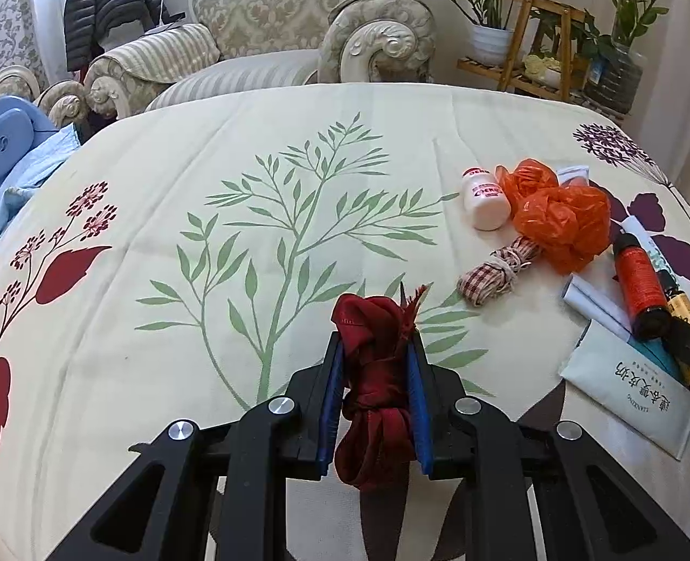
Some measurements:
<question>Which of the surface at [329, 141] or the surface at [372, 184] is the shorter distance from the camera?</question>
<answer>the surface at [372, 184]</answer>
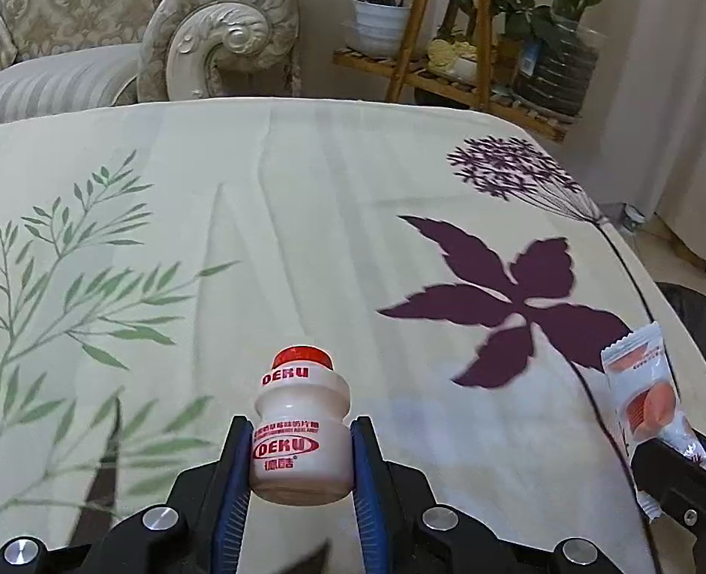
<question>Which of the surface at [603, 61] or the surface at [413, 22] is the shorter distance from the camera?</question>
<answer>the surface at [413, 22]</answer>
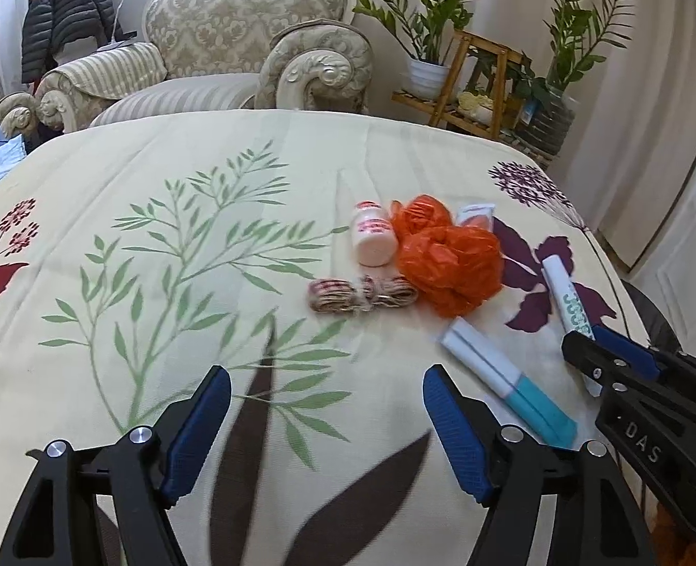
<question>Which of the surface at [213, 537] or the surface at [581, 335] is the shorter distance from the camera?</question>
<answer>the surface at [213, 537]</answer>
